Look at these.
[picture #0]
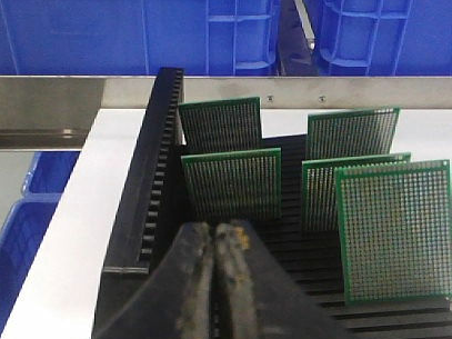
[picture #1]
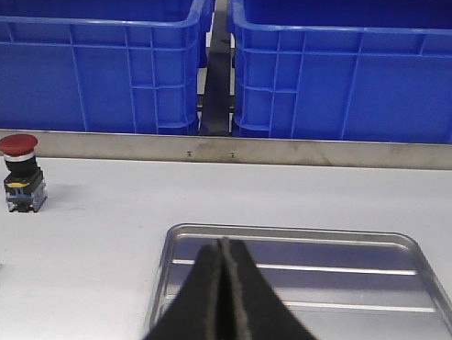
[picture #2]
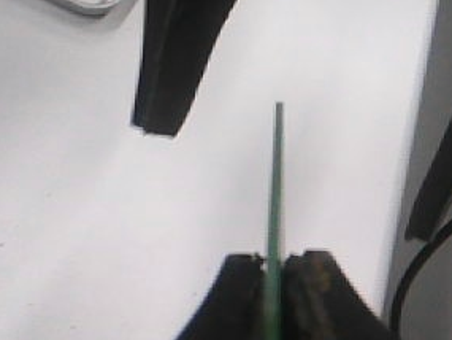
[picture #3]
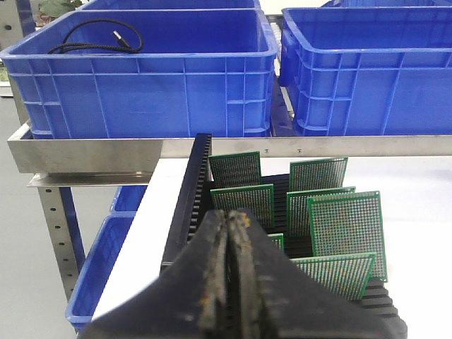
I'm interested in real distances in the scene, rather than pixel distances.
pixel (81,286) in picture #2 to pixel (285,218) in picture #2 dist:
0.104 m.
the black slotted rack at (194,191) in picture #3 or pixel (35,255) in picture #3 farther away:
Pixel (35,255) in picture #3.
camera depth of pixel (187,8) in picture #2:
0.215 m.
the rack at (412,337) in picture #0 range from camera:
0.291 m.
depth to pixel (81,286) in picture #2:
0.333 m.
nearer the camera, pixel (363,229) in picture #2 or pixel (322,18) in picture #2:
Pixel (363,229) in picture #2.
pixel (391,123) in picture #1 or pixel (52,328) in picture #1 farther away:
Pixel (391,123) in picture #1.
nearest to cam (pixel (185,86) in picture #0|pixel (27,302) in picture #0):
Pixel (27,302) in picture #0.
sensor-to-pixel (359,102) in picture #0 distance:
0.599 m.
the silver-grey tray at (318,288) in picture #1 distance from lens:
0.388 m.
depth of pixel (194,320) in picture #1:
0.079 m.
